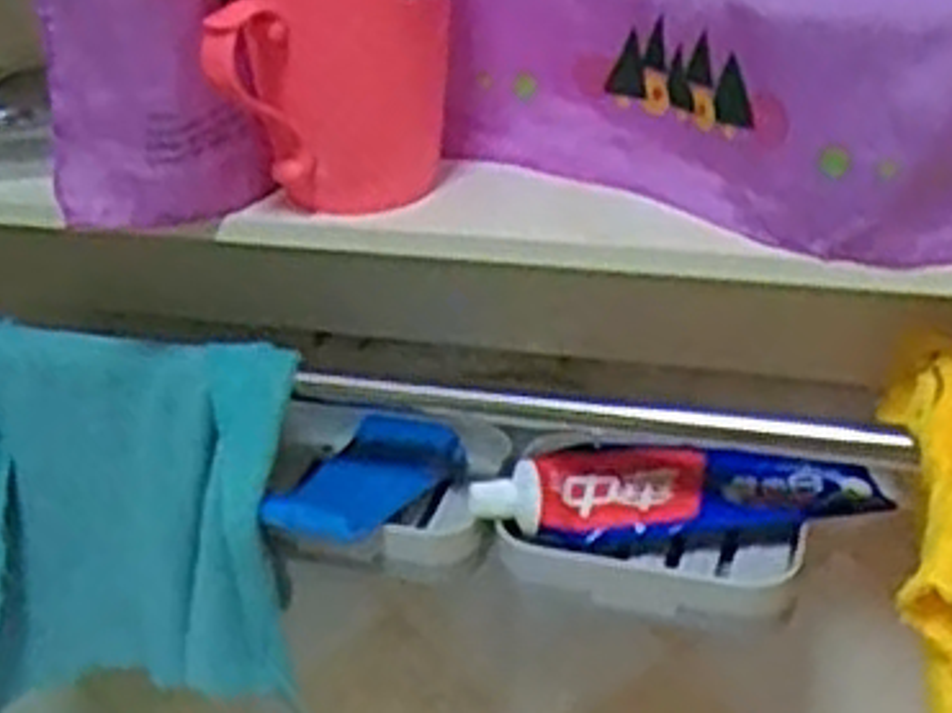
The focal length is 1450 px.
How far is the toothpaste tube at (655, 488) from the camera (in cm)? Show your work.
Edge pixels: (469, 493), (886, 496)
Physical size: about 17.7 cm
Size in pixels = sqrt((886 - 469)^2 + (496 - 493)^2) = 417 px
Depth = focal length * physical size / size in pixels = 1450 * 17.7 / 417 = 61.5 cm
